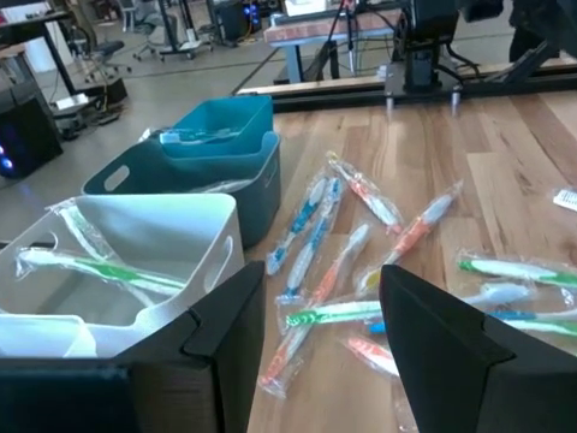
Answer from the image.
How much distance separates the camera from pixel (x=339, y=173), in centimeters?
About 50.4 cm.
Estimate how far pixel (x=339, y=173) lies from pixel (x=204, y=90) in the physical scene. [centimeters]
About 389.6 cm.
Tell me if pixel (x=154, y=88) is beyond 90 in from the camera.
Yes.
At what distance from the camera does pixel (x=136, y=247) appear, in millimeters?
About 410 mm.
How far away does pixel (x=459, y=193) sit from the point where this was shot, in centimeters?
About 43.1 cm.
